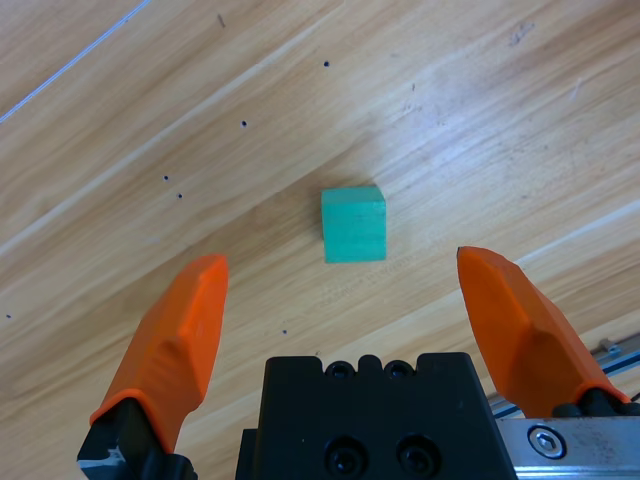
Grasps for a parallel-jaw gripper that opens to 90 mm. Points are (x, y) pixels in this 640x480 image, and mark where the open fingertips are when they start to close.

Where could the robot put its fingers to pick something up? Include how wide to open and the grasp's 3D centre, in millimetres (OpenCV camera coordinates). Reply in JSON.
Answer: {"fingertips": [[308, 219], [395, 217]], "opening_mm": 62, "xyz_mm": [23, -18, 279]}

